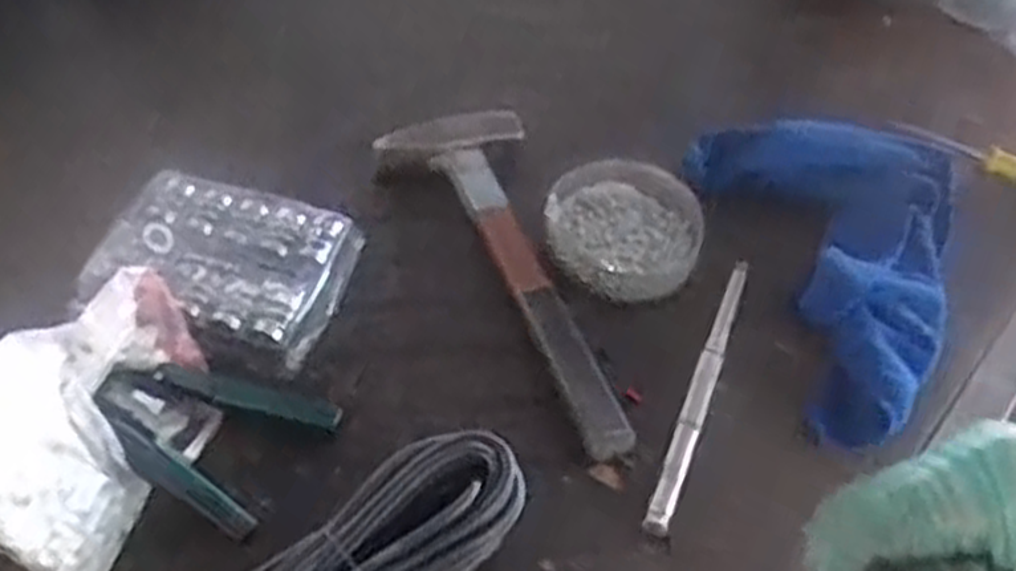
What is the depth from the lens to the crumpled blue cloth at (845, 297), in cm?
81.5
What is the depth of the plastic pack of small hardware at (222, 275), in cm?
78.8
